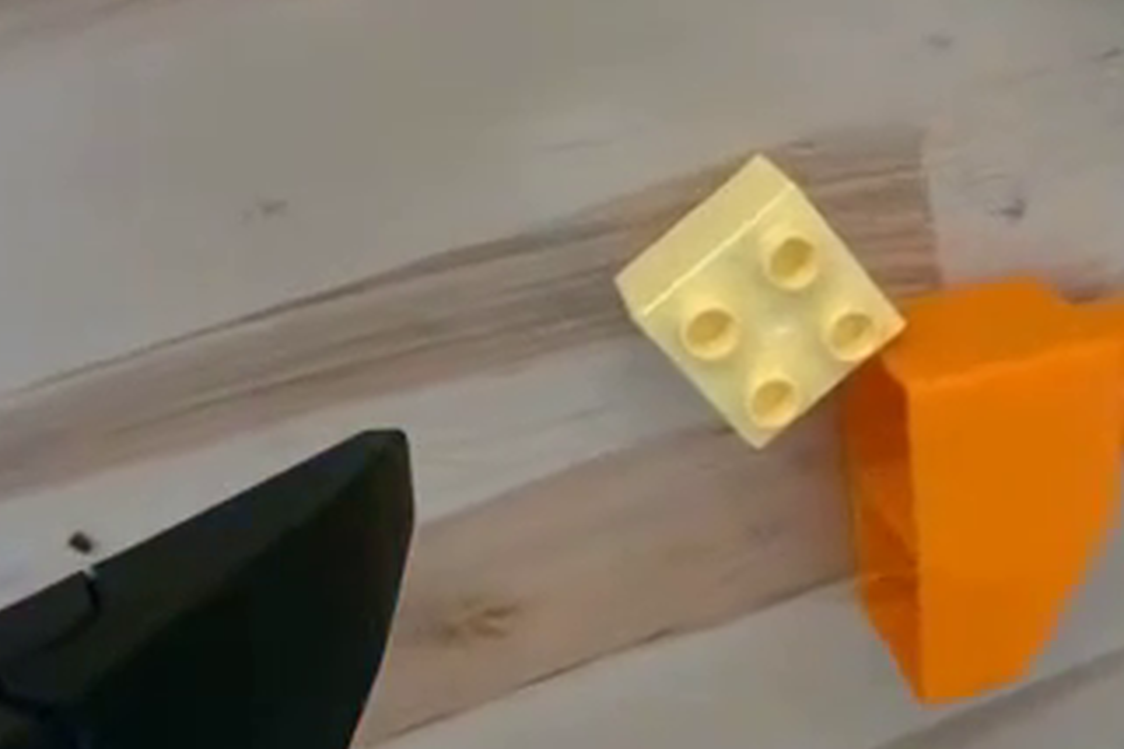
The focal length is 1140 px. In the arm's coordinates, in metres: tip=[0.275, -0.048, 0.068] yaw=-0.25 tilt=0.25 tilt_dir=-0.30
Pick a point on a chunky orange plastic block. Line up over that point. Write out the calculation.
Chunky orange plastic block: at (985, 474)
Spot straight below the gripper: (669, 249)
Error right in the picture ~ 0.046 m
Error up in the picture ~ -0.036 m
Picture right, in the arm's axes = (cos(yaw), sin(yaw)) = (cos(-0.25), sin(-0.25)) = (0.969, -0.247)
Picture up, in the arm's axes = (-sin(yaw), cos(yaw)) = (0.247, 0.969)
Move = error right * picture right + error up * picture up = 0.046 * (0.969, -0.247) + (-0.036) * (0.247, 0.969) = (0.036, -0.046) m
Goal = tip + move = (0.275, -0.048) + (0.036, -0.046) = (0.311, -0.094) m
Distance to move = sqrt(0.036**2 + (-0.046)**2) = 0.058 m
Lined up to begin with (within 0.02 m)? 0.058 >= 0.02, so no
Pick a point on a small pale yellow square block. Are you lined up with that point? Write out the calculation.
Small pale yellow square block: at (758, 299)
Spot straight below the gripper: (669, 249)
Error right in the picture ~ 0.012 m
Error up in the picture ~ -0.007 m
Picture right, in the arm's axes = (cos(yaw), sin(yaw)) = (cos(-0.25), sin(-0.25)) = (0.969, -0.247)
Picture up, in the arm's axes = (-sin(yaw), cos(yaw)) = (0.247, 0.969)
Move = error right * picture right + error up * picture up = 0.012 * (0.969, -0.247) + (-0.007) * (0.247, 0.969) = (0.010, -0.010) m
Goal = tip + move = (0.275, -0.048) + (0.010, -0.010) = (0.285, -0.058) m
Distance to move = sqrt(0.010**2 + (-0.010)**2) = 0.014 m
Lined up (within 0.02 m)? 0.014 < 0.02, so yes
